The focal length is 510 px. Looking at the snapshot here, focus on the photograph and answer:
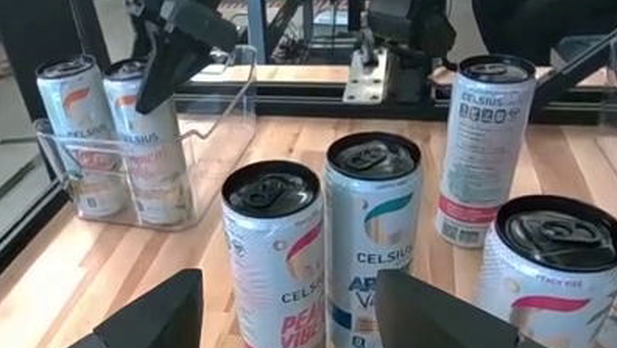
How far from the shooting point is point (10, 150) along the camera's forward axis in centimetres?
254.0

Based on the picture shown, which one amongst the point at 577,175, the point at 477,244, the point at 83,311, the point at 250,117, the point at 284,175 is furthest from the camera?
the point at 250,117

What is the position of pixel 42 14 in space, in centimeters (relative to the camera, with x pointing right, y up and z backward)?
(-138.7, 83.1, -253.2)

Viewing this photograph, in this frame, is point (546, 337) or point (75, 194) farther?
point (75, 194)

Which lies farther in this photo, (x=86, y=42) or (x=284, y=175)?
(x=86, y=42)

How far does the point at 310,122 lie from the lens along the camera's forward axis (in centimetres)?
68.0

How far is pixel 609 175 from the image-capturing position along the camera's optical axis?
21.63 inches

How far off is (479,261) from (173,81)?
0.988 feet

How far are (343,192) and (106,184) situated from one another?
11.69 inches

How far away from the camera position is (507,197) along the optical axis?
1.456 ft

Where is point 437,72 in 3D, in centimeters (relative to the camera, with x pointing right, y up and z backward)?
(16.5, 13.1, -69.2)

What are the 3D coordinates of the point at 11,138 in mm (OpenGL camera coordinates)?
(-1663, 205, -2664)

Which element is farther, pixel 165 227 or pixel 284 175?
pixel 165 227

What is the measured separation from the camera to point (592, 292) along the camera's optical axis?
0.725 feet

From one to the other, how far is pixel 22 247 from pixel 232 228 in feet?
1.072

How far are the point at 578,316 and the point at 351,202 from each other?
120mm

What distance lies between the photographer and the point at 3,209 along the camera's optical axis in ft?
6.802

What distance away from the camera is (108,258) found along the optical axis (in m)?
0.463

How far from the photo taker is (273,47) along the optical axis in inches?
77.17

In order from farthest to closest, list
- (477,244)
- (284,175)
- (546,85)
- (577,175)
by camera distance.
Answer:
(546,85) > (577,175) > (477,244) > (284,175)

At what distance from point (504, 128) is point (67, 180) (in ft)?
1.308

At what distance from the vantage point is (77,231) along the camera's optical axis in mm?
497

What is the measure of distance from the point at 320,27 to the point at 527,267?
2915 mm
